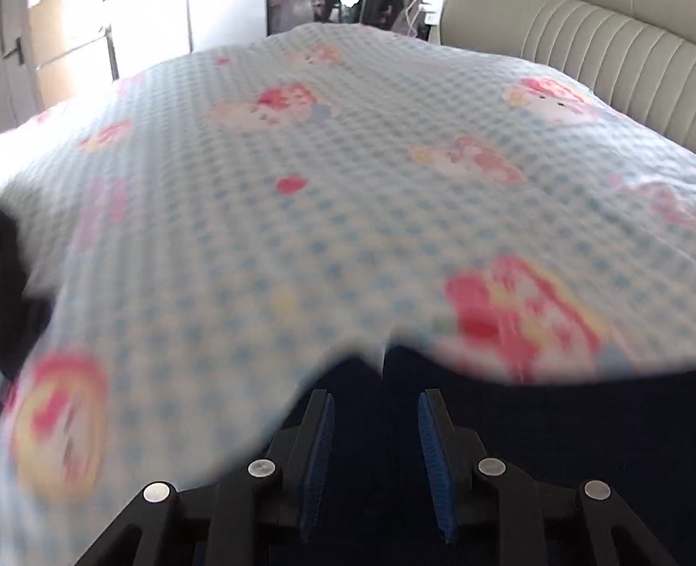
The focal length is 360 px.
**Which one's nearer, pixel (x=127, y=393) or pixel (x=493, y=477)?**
Pixel (x=493, y=477).

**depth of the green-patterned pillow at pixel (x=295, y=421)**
Green-patterned pillow not visible.

